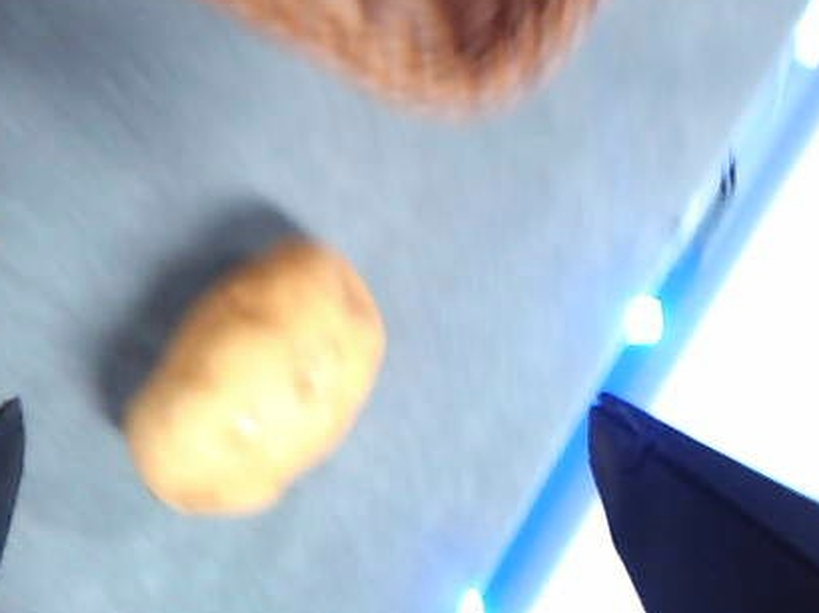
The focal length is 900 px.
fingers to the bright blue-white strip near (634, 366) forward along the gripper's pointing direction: 20.5 centimeters
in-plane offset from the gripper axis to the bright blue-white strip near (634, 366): 12.9 centimeters to the right, 9.9 centimeters down
